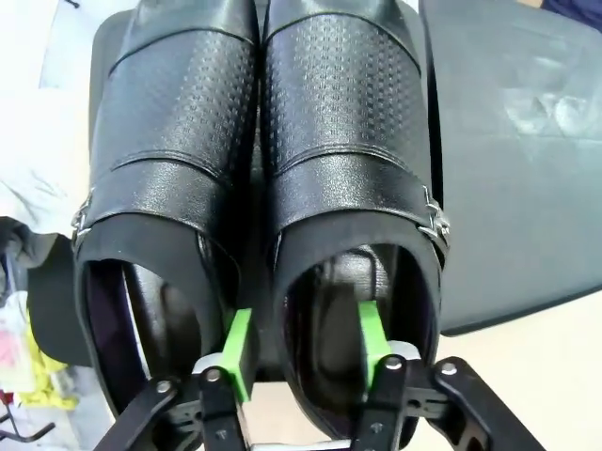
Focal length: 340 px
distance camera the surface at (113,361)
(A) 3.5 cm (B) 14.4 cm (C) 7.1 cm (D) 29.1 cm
B
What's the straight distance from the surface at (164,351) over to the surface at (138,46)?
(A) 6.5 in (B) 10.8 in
A
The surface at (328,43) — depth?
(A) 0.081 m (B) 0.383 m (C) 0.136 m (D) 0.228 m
C
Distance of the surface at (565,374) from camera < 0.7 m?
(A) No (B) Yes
B
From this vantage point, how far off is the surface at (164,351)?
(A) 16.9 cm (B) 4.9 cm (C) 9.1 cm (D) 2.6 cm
A
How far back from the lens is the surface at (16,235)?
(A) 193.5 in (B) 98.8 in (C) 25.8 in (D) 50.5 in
C
